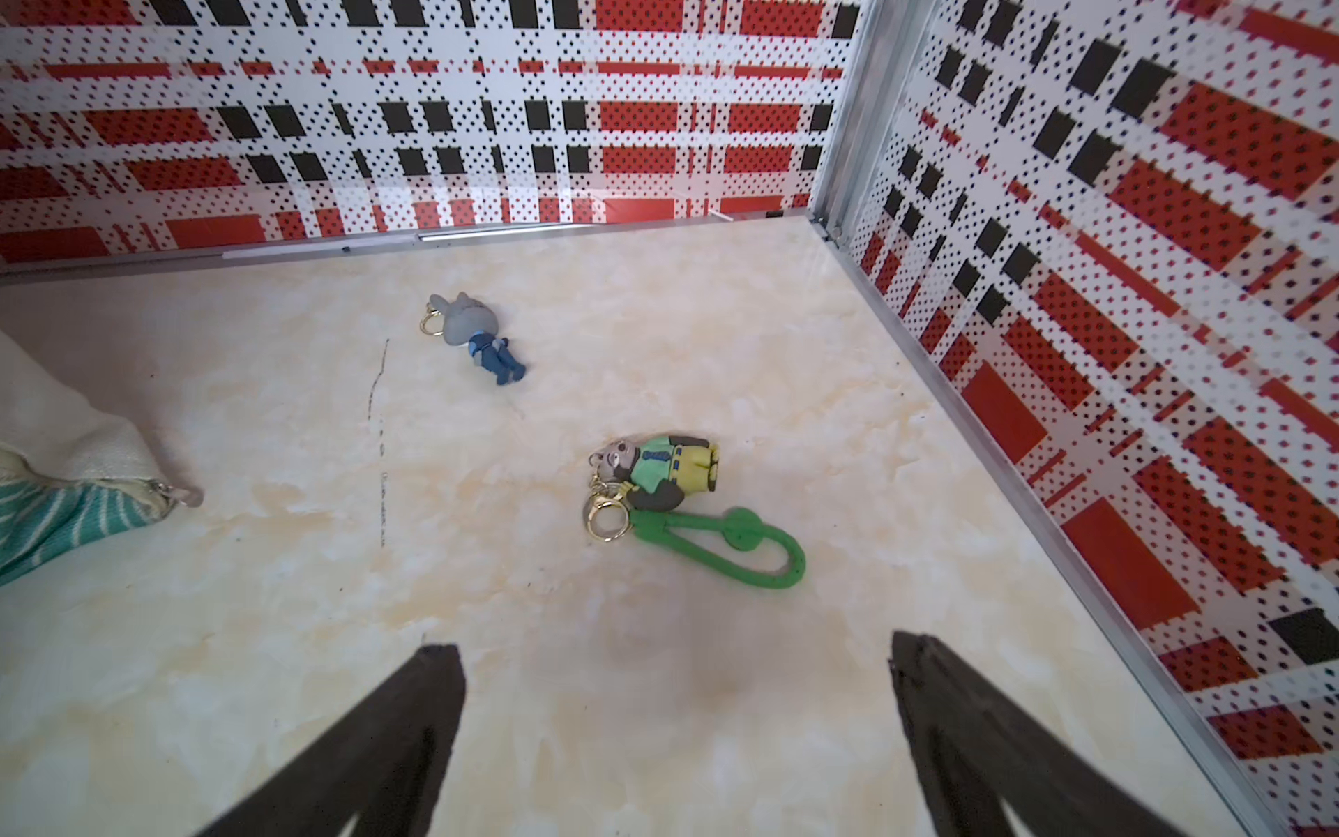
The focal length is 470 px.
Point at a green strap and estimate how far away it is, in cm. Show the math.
Pixel: (741, 527)
Edges: (667, 512), (805, 571)
Span in the image = sqrt((805 - 667)^2 + (571 - 512)^2) = 150 px
Actual span ≈ 7.7 cm
Depth = focal length * actual span / span in the image = 470 * 7.7 / 150 = 24.1 cm
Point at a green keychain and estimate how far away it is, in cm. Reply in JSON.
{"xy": [644, 475], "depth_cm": 25.5}
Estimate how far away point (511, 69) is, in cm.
37.1
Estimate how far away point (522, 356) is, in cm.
32.6
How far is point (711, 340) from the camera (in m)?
0.350
